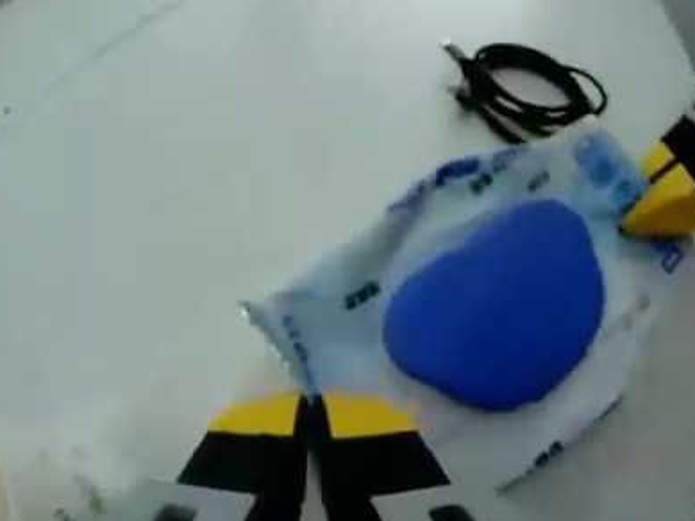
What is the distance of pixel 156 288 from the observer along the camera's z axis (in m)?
0.158

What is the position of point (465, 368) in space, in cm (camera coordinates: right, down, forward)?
(4.4, 4.0, 13.1)

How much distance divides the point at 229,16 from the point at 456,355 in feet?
1.046

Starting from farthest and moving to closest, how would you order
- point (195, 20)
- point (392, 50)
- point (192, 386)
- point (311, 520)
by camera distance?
point (195, 20) > point (392, 50) > point (192, 386) > point (311, 520)

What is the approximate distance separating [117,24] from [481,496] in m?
0.451

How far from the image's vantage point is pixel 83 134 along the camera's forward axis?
0.205 m

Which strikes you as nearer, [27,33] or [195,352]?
[195,352]

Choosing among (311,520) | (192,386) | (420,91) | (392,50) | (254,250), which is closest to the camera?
(311,520)

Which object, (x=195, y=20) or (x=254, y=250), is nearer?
(x=254, y=250)

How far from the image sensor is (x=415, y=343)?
13.6cm

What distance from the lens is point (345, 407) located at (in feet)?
0.338

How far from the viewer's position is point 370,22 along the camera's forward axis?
266mm

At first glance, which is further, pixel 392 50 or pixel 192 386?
pixel 392 50

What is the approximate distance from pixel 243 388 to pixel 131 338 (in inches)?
2.25

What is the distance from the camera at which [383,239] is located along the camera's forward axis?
0.512 ft

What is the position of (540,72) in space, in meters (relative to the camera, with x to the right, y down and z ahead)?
(0.156, -0.143, 0.244)

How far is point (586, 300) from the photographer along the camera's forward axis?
14.1cm

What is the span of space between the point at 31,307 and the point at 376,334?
0.576 ft

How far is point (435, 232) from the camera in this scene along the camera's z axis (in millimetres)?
159

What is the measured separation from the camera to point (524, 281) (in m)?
0.144

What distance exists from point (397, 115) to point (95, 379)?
0.214 metres

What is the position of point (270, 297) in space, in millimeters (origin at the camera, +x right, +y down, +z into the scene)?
(-29, 14, 144)

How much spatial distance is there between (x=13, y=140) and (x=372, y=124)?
28.3 cm
